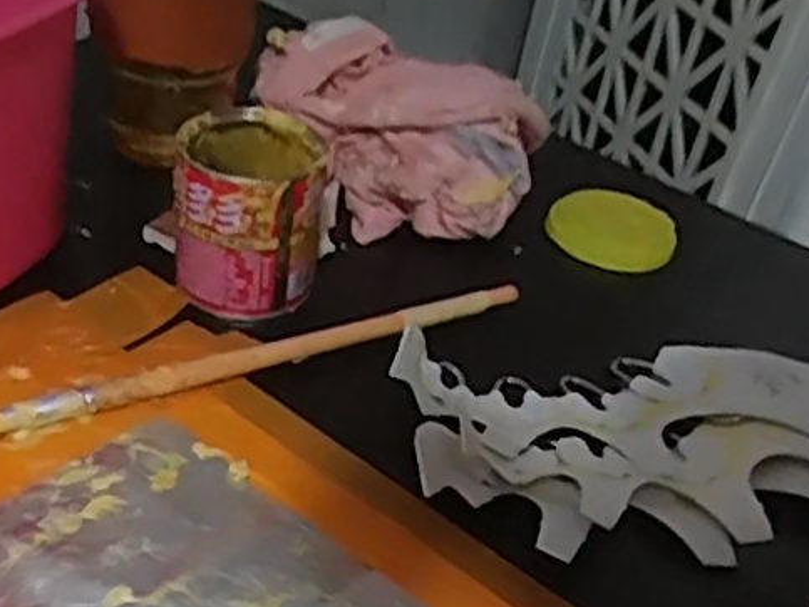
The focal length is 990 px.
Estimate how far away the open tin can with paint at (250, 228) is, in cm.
44.1
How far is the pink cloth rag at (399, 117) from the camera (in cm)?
50.8
